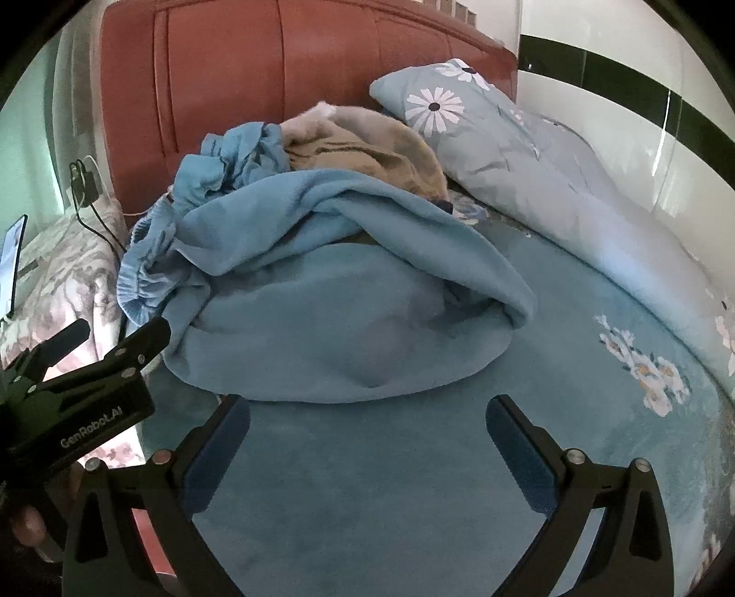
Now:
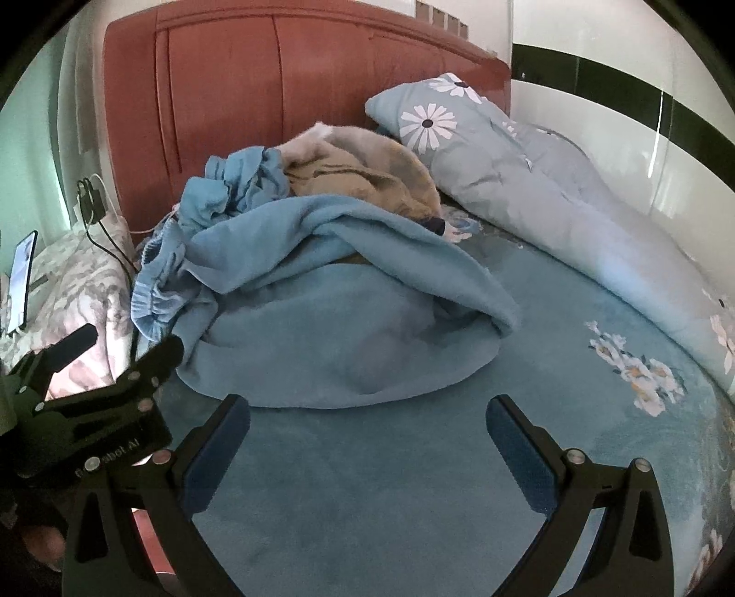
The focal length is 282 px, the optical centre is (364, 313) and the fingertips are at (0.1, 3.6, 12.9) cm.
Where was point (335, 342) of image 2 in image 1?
[335, 330]
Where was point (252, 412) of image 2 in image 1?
[251, 410]
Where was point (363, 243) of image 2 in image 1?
[369, 220]
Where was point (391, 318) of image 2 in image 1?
[397, 305]
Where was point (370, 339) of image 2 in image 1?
[374, 327]
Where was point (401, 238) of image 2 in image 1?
[411, 216]
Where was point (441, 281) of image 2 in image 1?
[453, 264]
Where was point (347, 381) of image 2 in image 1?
[348, 374]
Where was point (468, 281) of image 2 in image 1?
[482, 265]
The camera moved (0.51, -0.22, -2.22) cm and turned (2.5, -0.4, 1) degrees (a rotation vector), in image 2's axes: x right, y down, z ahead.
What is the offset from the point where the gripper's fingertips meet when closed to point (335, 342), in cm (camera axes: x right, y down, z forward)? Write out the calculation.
Match in image 1: (335, 330)
Lens distortion: small
Without the rotation = (335, 330) rotated by (-2.5, 0.4, -1) degrees = (337, 343)
Parallax in x = 337 - 335 = 2 px, too small to triangulate
Depth by eye ≈ 24.4 cm
Right of the camera = (x - centre x) * depth / focal length = (335 - 364) * 24.4 / 282 = -2.5 cm
Down from the camera = (y - centre y) * depth / focal length = (342 - 313) * 24.4 / 282 = 2.5 cm
Offset = (right, down, depth) - fingertips = (-2.5, 2.5, 24.4) - (0.1, 3.6, 12.9) = (-2.6, -1.1, 11.5) cm
Between the fingers? no
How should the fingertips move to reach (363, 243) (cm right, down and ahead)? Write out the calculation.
Match in image 1: (369, 220)
Lens distortion: small
Without the rotation = (369, 220) rotated by (-2.5, 0.4, -1) degrees = (369, 233)
Parallax in y = 233 - 243 = -10 px
Pixels from centre = 233 - 313 = -80 px
Depth = (focal length * move down - pixels from centre * move ahead) / parallax = (282 * (-0.22) - (-80) * (-2.22)) / (-10) = (-62.04 - 177.6) / (-10) = -239.64 / (-10) = 24.0 cm
Right of the camera ≈ -0.2 cm
Down from the camera ≈ -6.2 cm
Offset = (right, down, depth) - fingertips = (-0.2, -6.2, 24.0) - (0.1, 3.6, 12.9) = (-0.3, -9.8, 11.1) cm
Between the fingers? no
